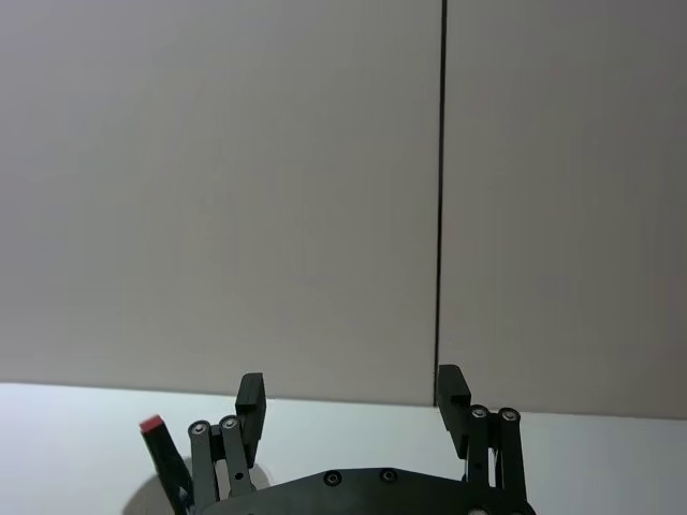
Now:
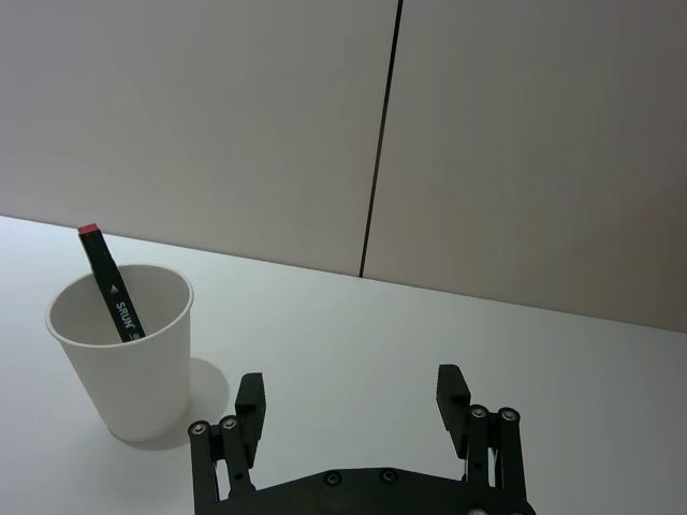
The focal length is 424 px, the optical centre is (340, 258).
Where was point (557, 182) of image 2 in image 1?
[646, 280]
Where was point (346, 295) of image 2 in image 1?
[426, 434]
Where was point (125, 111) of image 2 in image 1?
[173, 267]
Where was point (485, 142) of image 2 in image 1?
[555, 248]
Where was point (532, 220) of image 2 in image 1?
[625, 323]
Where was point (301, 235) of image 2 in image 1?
[364, 370]
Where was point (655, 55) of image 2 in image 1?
out of view
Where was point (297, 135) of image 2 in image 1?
[351, 268]
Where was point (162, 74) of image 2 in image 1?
[209, 228]
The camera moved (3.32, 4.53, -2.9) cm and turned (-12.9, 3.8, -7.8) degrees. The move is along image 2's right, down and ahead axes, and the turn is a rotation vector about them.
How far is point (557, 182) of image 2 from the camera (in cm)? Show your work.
In image 1: (646, 280)
Lens distortion: small
Corrected for the turn = (646, 280) rotated by (12.9, -3.8, 7.8) degrees = (607, 223)
Disparity in x = 607 - 557 = 50 px
Pixels from centre = 607 - 340 = 267 px
Depth = (focal length * move right - pixels from centre * move ahead) / disparity = (424 * 3.32 - 267 * (-2.9)) / 50 = (1407.68 - (-774.3)) / 50 = 2181.98 / 50 = 43.6 cm
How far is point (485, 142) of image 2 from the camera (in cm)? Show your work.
In image 1: (555, 248)
Lens distortion: small
Corrected for the turn = (555, 248) rotated by (12.9, -3.8, 7.8) degrees = (531, 180)
Disparity in x = 531 - 485 = 46 px
Pixels from centre = 531 - 340 = 191 px
Depth = (focal length * move right - pixels from centre * move ahead) / disparity = (424 * 3.32 - 191 * (-2.9)) / 46 = (1407.68 - (-553.9)) / 46 = 1961.58 / 46 = 42.6 cm
